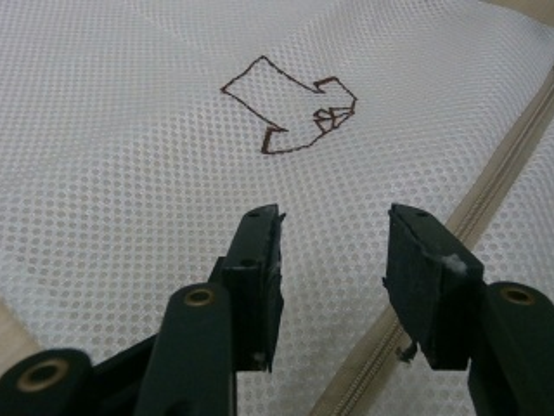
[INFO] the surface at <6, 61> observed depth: 21 centimeters
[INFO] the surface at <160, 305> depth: 13 centimeters
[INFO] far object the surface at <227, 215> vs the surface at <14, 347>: the surface at <227, 215>
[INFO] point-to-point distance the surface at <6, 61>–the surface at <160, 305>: 18 centimeters
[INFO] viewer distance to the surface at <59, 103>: 20 centimeters
